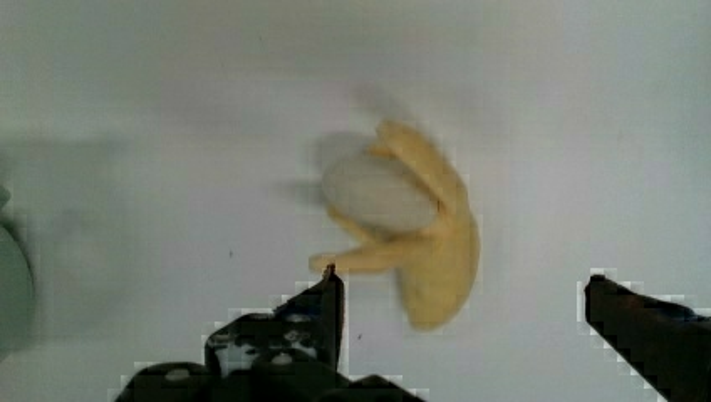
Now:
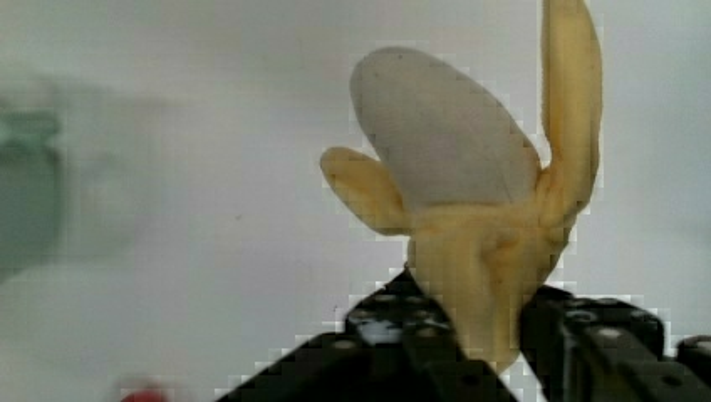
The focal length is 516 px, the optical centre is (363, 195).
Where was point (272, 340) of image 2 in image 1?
out of view
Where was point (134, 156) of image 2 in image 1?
[102, 207]
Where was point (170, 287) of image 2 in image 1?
hidden
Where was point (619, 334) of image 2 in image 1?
on the gripper
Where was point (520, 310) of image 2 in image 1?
moved
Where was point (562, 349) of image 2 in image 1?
on the gripper
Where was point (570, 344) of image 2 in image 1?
on the gripper
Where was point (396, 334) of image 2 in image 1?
on the gripper
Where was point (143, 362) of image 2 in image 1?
out of view
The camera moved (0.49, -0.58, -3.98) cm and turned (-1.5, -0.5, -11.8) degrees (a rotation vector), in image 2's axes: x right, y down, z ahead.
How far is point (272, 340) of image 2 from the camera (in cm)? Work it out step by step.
Match in image 1: out of view, so can't triangulate
Estimated depth ≈ 32.9 cm
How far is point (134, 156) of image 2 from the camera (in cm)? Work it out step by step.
Match in image 1: (102, 207)
Lens distortion: small
With the camera's turn undone = (102, 207) rotated by (1.5, 0.5, 11.8) degrees = (112, 141)
Disparity in x = 112 - 134 = -22 px
Pixels from centre = 112 - 363 = -251 px
Depth = (focal length * move right - pixels from centre * move ahead) / disparity = (516 * 0.49 - (-251) * (-3.98)) / (-22) = (252.84 - 998.98) / (-22) = -746.14 / (-22) = 33.9 cm
